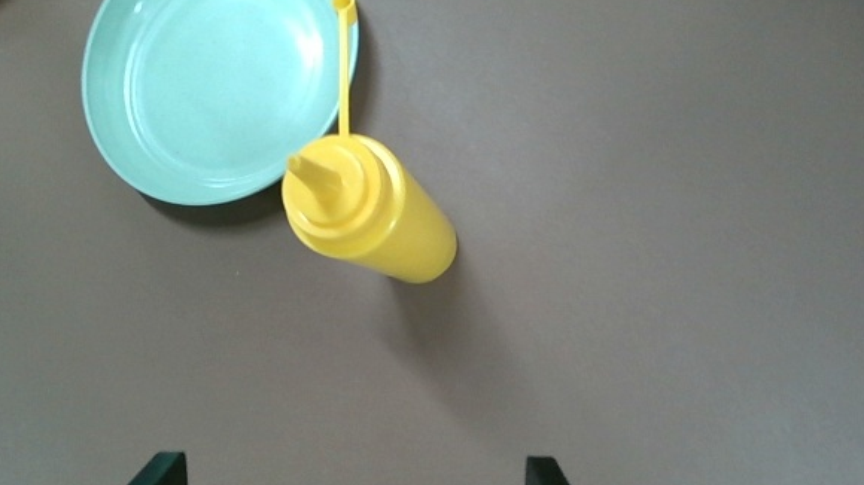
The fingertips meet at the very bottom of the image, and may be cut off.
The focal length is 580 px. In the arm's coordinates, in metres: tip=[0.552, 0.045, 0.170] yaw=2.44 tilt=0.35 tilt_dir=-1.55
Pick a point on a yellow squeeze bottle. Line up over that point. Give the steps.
Yellow squeeze bottle: pixel (355, 206)
Going straight down, the gripper lands at: (450, 405)
Error right in the image ≈ -0.008 m
Error up in the image ≈ 0.082 m
Image right, in the arm's axes = (cos(yaw), sin(yaw)) = (cos(2.44), sin(2.44)) = (-0.764, 0.645)
Image up, in the arm's axes = (-sin(yaw), cos(yaw)) = (-0.645, -0.764)
Move = error right · image right + error up · image up = -0.008 · (-0.764, 0.645) + 0.082 · (-0.645, -0.764) = (-0.047, -0.068) m
New position = tip + move = (0.552, 0.045) + (-0.047, -0.068) = (0.505, -0.023) m
Distance to move = √((-0.047)² + (-0.068)²) = 0.083 m
Lined up before moving (within 0.02 m)? 0.083 ≥ 0.02, so no
